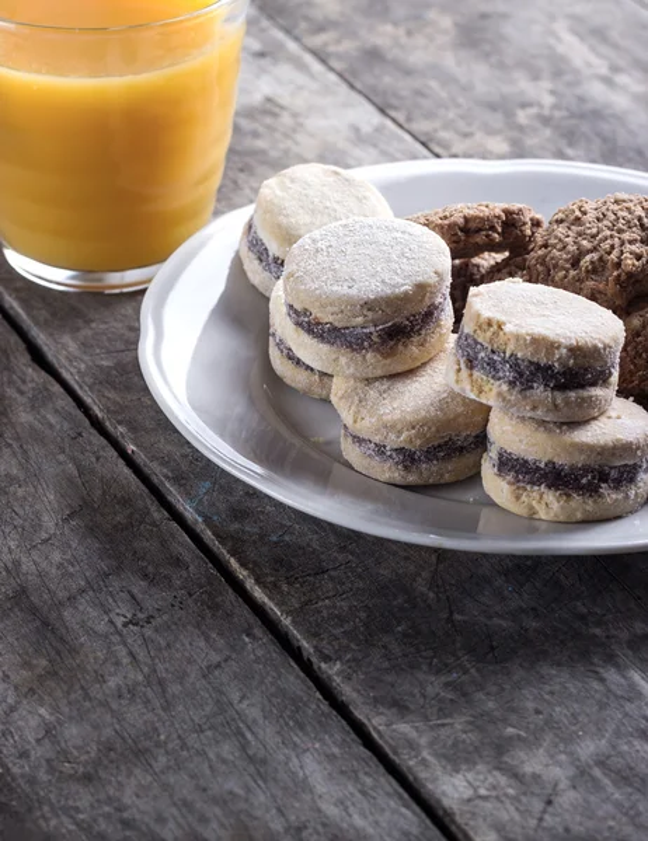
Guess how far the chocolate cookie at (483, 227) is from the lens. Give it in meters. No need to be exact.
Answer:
0.66 meters
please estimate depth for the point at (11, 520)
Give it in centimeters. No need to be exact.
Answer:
61 centimeters
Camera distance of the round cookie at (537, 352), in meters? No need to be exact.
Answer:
0.56 meters
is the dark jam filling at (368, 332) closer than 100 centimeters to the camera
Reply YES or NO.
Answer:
YES
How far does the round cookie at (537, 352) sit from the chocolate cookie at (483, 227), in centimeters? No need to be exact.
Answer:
11 centimeters
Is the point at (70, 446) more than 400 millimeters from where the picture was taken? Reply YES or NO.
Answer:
YES
